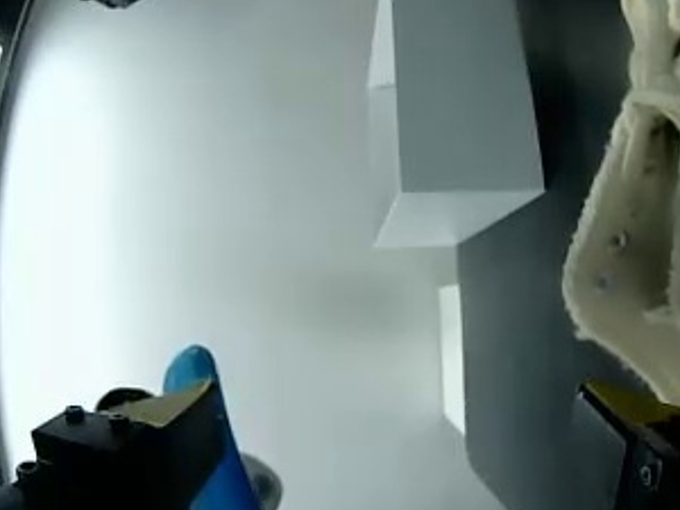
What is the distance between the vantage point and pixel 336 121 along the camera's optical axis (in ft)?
5.643

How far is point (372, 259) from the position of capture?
65.48 inches

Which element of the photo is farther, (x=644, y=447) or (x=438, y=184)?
(x=438, y=184)

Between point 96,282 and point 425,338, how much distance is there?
125.0cm

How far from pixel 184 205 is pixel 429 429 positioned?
3.911ft

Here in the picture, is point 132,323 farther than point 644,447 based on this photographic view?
Yes

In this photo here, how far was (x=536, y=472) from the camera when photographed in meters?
0.457

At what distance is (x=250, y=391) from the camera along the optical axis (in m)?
1.627

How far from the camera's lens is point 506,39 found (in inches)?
17.34

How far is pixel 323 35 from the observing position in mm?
1761

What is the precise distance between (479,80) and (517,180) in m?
0.107

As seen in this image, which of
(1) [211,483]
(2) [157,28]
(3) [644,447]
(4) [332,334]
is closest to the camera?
(3) [644,447]

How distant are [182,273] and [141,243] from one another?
7.98 inches

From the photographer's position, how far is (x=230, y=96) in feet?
5.718

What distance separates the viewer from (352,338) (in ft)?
5.375

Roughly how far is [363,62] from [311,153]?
419mm

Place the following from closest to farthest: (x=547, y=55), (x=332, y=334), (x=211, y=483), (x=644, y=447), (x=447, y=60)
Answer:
(x=644, y=447) → (x=211, y=483) → (x=547, y=55) → (x=447, y=60) → (x=332, y=334)

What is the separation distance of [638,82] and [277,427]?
64.89 inches

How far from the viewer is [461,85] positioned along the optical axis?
1.423ft

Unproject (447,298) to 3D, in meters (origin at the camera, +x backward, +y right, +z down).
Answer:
(-1.561, 0.354, 0.145)

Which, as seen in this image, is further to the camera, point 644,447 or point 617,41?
point 617,41

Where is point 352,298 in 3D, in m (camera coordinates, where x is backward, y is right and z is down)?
(-1.652, 0.041, 0.148)

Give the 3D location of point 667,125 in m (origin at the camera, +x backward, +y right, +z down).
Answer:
(-0.151, 0.128, -0.050)
